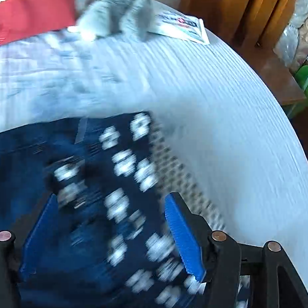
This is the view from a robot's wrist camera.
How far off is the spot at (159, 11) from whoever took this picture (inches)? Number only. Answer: 12.4
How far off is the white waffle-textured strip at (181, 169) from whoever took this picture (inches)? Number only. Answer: 8.5
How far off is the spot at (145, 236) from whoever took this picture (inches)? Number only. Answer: 6.4
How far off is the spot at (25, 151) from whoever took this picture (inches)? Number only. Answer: 7.0
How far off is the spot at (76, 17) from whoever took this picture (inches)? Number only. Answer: 10.6
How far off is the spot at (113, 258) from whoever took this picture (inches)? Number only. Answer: 5.9
